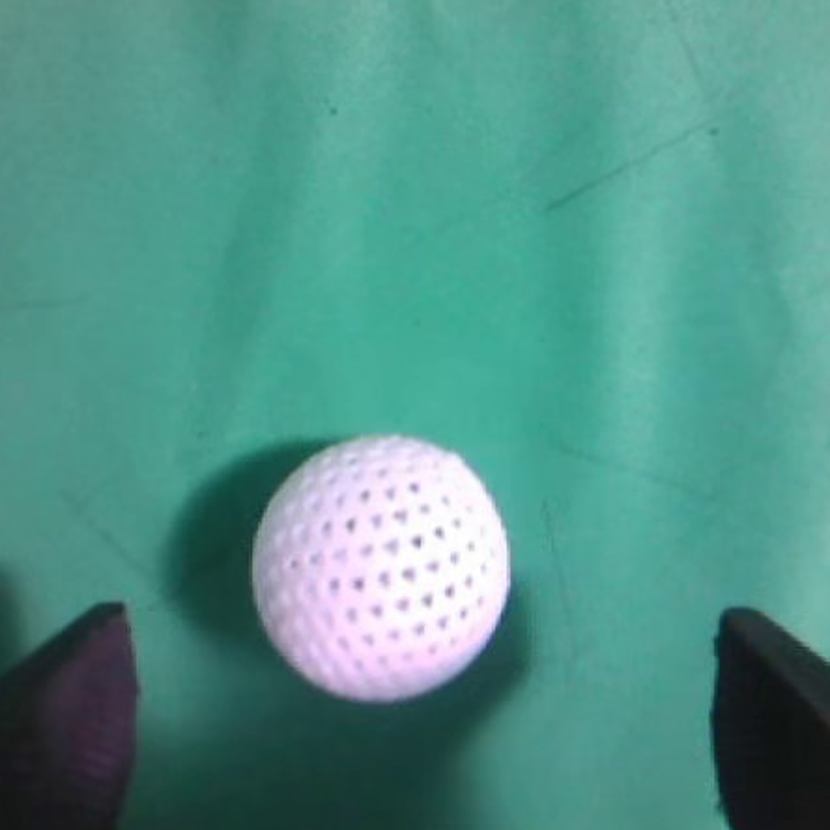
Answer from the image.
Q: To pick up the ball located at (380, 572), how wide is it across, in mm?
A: 39 mm.
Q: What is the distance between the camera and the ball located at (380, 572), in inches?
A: 5.1 in.
